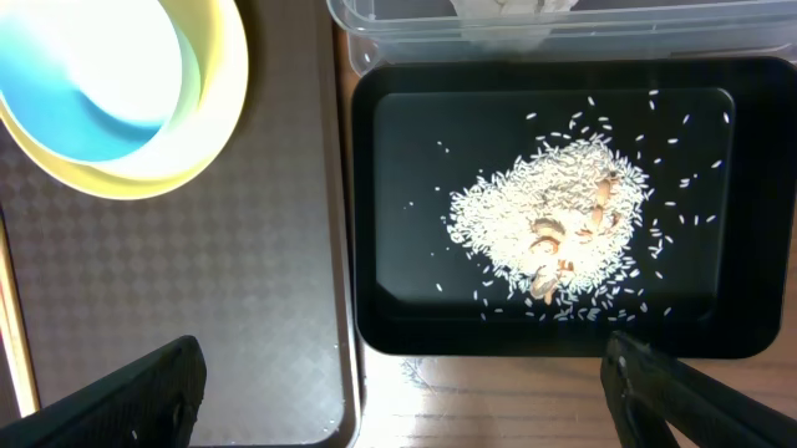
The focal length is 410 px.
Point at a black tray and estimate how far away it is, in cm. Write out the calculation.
Pixel: (461, 105)
Edges: (574, 64), (574, 355)
Size in pixels = 355 − 64 = 291 px
Actual size ≈ 20.0 cm
Distance from the camera = focal length × actual size / size in pixels = 410 × 20.0 / 291 = 28.2 cm
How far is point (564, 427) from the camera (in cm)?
31.8
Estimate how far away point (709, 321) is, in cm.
29.6
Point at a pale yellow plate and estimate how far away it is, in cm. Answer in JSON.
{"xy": [206, 19], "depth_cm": 27.9}
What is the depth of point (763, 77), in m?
0.254
